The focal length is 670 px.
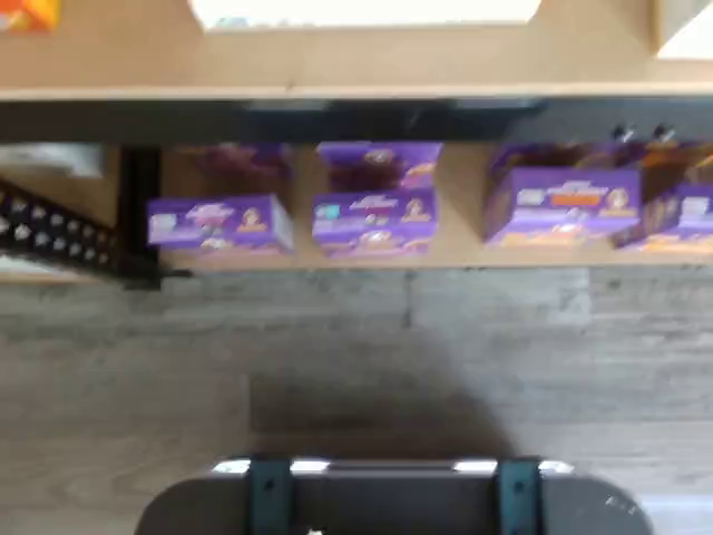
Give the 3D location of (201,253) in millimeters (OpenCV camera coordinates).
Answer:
(-219, -35, 893)

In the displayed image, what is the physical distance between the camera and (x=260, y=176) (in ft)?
3.104

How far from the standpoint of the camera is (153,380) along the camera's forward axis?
1.010 metres

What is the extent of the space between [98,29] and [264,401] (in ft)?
2.497

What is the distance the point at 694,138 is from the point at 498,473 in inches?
15.29

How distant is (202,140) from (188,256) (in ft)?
2.054

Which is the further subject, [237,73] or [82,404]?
[82,404]

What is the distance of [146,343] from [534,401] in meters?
0.584

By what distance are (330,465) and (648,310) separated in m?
0.557

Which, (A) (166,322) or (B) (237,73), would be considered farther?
(A) (166,322)

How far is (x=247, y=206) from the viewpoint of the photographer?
73.9cm

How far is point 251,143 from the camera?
358 mm

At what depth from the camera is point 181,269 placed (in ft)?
3.197

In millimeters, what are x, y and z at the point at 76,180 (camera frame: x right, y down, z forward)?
(-399, -137, 932)

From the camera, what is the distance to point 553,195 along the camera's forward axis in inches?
28.80

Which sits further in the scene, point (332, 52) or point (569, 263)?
point (569, 263)

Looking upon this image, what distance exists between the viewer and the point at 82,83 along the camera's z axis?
0.970 feet

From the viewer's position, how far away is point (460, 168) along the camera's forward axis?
3.104 ft

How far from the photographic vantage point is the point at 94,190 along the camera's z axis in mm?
934

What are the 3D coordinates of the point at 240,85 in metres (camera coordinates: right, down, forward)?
(-0.055, -0.084, 0.292)

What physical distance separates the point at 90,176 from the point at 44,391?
338 millimetres
